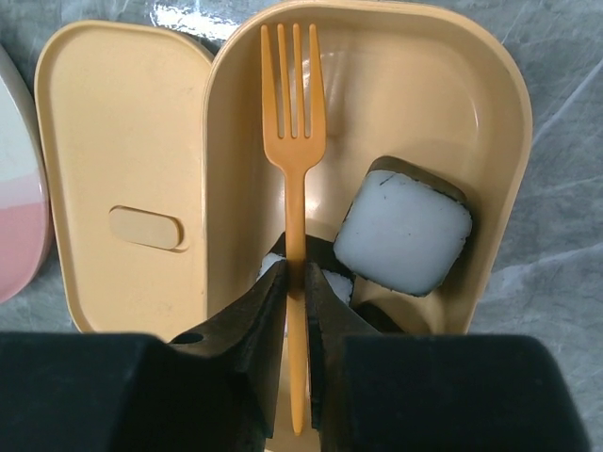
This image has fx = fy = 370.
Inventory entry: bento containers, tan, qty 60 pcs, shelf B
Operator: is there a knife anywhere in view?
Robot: No, there's no knife in view.
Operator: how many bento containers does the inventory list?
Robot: 60 pcs
Operator: What's the as-the-crow-flies distance from the orange fork located at (294,153) to the open lunch box located at (500,113)? No need to be exact.
Robot: 7 cm or so.
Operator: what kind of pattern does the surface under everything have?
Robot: Grey, mottled and marble-like
Operator: From the camera, how far is the open lunch box located at (500,113)? No need to be exact.
Robot: It's about 12 cm away.
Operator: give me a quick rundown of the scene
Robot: A dark gripper is holding an orange fork over an open tan container with white blocks with dark sides inside. A tan lid-like piece sits to the left, with part of a white-and-pink round item at the edge. Everything is on a grey marbled surface.
